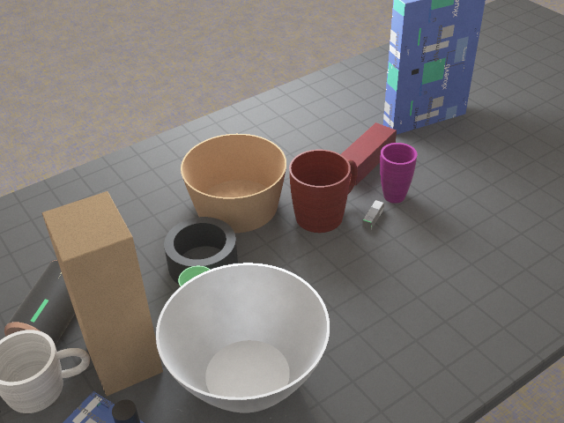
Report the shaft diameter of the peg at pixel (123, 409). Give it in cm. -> 2.7 cm
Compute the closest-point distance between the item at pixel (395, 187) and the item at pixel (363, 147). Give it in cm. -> 4.0 cm
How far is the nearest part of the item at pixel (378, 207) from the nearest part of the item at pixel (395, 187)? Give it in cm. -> 1.8 cm
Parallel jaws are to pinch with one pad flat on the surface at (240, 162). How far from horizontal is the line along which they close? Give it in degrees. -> 11°
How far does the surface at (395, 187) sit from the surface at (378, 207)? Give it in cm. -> 4.1 cm
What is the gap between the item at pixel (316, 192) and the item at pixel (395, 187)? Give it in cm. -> 3.7 cm
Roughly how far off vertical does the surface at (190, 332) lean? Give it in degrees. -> 27°
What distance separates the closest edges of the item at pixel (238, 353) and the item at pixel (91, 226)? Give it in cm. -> 0.7 cm
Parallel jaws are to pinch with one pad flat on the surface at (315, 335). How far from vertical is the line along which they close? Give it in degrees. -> 66°
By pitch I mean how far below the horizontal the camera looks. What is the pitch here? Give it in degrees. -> 41°
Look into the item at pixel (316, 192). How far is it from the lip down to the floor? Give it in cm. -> 9.1 cm
